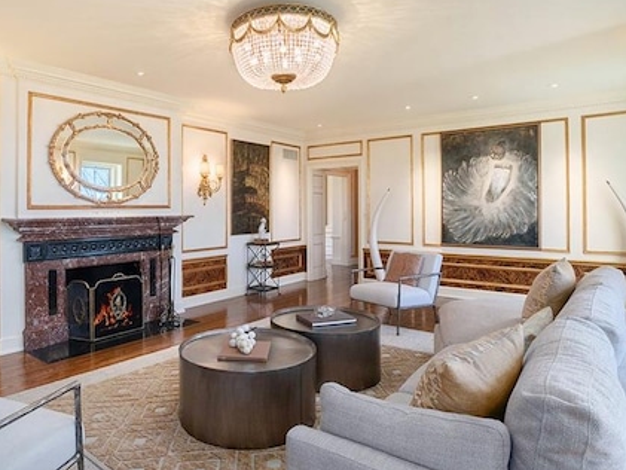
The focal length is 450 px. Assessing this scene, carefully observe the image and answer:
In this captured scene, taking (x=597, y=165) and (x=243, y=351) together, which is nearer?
(x=243, y=351)

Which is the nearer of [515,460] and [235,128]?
[515,460]

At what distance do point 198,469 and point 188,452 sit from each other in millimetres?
164

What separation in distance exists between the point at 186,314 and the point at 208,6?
12.5ft

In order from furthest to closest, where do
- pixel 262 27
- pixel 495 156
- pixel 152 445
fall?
pixel 495 156 > pixel 262 27 > pixel 152 445

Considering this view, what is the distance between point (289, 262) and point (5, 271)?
460cm

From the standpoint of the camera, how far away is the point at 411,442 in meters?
1.31

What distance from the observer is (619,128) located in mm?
5752

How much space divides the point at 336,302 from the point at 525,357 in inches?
190

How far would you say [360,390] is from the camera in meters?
3.35

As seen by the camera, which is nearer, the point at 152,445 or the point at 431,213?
the point at 152,445

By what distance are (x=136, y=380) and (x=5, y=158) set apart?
2.37 m

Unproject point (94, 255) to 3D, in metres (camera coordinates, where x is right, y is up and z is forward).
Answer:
(-2.29, -0.21, 4.43)

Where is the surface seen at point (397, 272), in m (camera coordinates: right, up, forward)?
(0.94, -0.42, 5.39)

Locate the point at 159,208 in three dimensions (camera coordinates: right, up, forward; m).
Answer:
(-1.87, 0.32, 5.20)

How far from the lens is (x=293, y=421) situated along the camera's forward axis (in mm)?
2576

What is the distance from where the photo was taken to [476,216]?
260 inches

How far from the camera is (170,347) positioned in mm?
4219

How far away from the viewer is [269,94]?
205 inches

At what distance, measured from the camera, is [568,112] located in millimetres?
5974

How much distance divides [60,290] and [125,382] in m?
1.52

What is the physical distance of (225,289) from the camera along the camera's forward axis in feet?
21.3

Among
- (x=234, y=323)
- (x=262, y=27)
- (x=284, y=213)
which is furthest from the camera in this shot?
(x=284, y=213)
